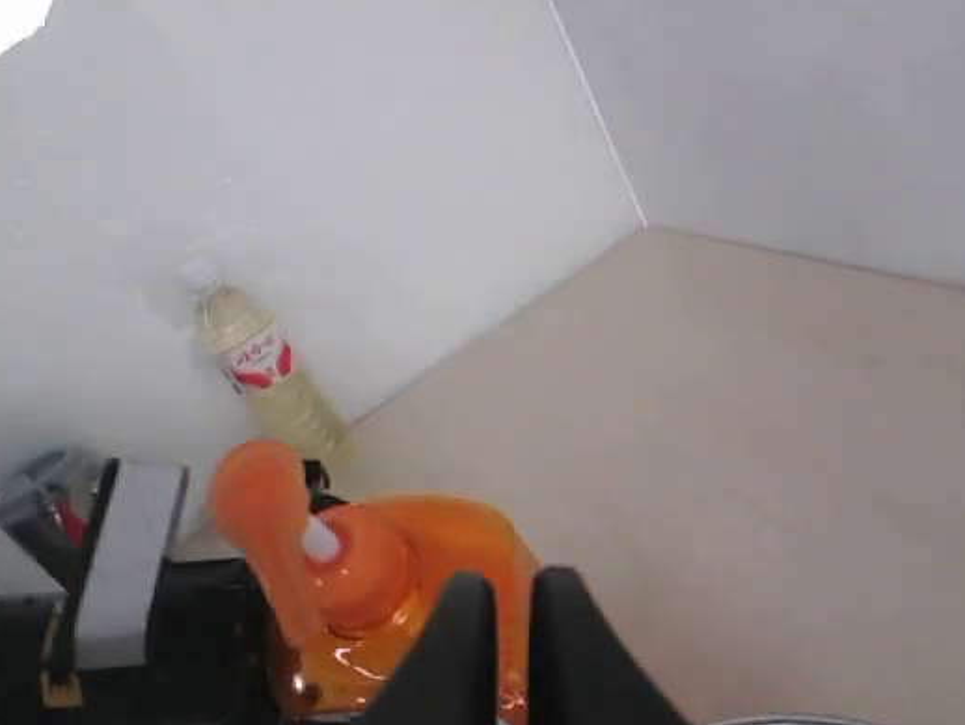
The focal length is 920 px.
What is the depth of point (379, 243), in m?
0.860
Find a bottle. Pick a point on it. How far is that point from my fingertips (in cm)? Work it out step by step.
Where the fingertips would meet: at (507, 635), depth ≈ 12.0 cm
Bottle: at (243, 336), depth ≈ 78.4 cm
Ahead = object depth − fingertip depth = 78.4 − 12.0 = 66.4 cm
Right of the fingertips ≈ -22.8 cm
Down from the fingertips ≈ -7.9 cm
Total distance = √(ahead² + right² + down²) = √(66.4² + (-22.8)² + (-7.9)²) = 70.6 cm
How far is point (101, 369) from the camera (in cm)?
78.6
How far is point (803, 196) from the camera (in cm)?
73.1
